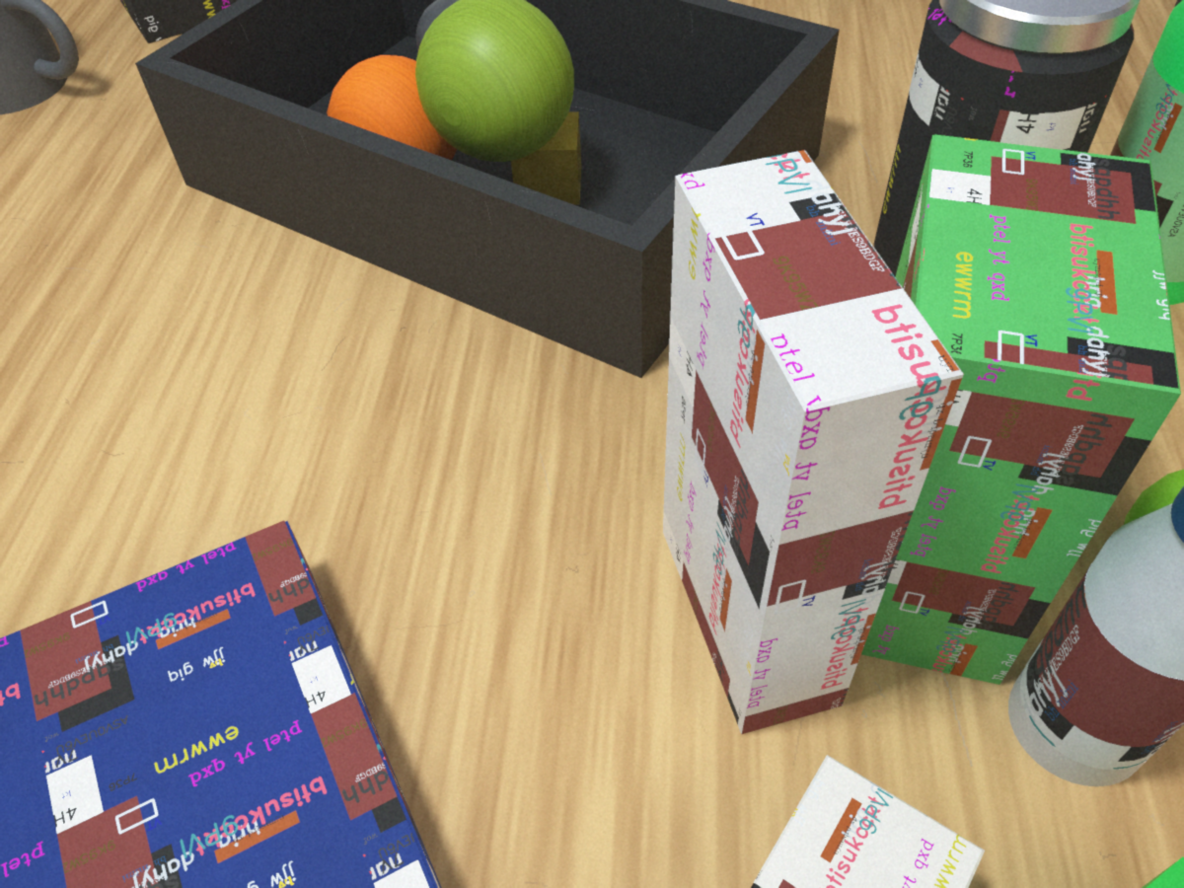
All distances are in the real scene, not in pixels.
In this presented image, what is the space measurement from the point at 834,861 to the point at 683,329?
6.35 inches

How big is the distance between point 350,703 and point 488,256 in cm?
22.1

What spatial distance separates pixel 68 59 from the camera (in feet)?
1.975

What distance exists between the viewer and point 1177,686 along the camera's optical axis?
28.0 centimetres

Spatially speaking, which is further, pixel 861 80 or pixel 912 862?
pixel 861 80

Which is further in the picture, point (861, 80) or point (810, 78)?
point (861, 80)

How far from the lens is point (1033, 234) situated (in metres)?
0.278

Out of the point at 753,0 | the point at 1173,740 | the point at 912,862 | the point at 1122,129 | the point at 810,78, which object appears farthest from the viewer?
the point at 753,0

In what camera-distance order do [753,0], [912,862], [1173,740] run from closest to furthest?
[912,862]
[1173,740]
[753,0]

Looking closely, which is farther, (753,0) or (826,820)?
(753,0)

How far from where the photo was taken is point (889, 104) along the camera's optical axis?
599 mm

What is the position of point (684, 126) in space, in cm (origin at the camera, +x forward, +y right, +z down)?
(58.6, 5.4, -18.5)

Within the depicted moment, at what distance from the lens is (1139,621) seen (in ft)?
0.893

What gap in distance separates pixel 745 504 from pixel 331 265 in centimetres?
31.9

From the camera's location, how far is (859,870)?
0.287 metres

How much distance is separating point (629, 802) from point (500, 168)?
364mm

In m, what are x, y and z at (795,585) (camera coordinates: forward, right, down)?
(0.279, 0.057, 0.039)

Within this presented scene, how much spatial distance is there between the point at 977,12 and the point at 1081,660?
24.5 centimetres

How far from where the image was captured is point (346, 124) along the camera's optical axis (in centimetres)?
47.1

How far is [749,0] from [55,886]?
0.639 meters

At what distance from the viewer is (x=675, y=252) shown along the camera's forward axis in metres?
0.293

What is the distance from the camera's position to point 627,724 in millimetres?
357

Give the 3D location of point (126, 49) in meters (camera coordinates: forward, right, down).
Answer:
(0.670, -0.311, -0.264)
